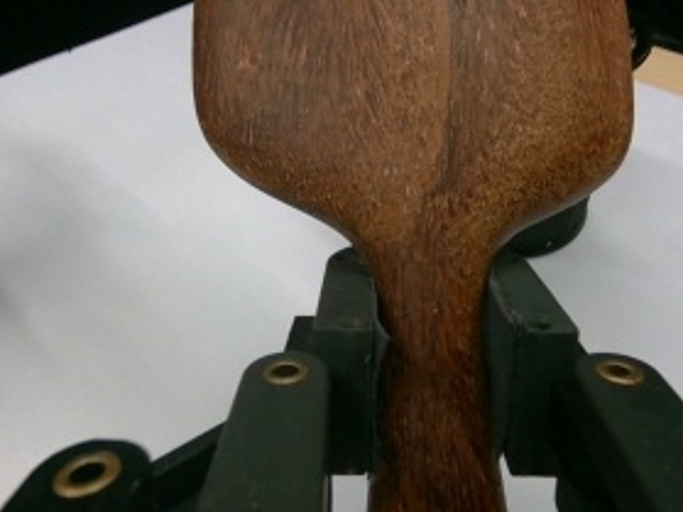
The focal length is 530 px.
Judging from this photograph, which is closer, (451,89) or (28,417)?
(451,89)

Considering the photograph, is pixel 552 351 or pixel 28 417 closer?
pixel 552 351

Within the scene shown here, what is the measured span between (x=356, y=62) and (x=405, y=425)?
0.051 m

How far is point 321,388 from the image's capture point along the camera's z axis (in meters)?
0.063

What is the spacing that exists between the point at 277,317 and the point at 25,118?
10.34 inches

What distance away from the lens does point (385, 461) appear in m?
0.073

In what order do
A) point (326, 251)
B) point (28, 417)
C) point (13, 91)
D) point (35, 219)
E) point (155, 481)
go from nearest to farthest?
1. point (155, 481)
2. point (28, 417)
3. point (326, 251)
4. point (35, 219)
5. point (13, 91)

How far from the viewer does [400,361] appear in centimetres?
7.4

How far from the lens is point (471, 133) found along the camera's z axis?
0.236ft

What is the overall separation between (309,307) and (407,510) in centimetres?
17.7

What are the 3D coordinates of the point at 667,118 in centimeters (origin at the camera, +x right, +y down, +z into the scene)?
(20.5, -8.7, 32.0)

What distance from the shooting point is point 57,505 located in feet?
0.173

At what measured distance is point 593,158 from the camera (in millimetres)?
73

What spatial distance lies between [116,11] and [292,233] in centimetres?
61.2

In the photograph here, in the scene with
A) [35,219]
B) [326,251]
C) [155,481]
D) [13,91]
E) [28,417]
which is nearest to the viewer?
[155,481]

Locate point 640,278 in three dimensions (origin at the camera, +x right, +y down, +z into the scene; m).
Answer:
(0.140, 0.010, 0.239)

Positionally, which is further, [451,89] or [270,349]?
[270,349]

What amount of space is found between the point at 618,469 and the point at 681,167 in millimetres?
296

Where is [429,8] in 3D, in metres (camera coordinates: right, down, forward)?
(0.012, -0.035, 0.074)

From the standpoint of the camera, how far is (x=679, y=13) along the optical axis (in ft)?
4.550

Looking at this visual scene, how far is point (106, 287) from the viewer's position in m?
0.269

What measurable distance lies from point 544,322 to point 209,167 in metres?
0.287

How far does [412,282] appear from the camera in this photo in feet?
0.240
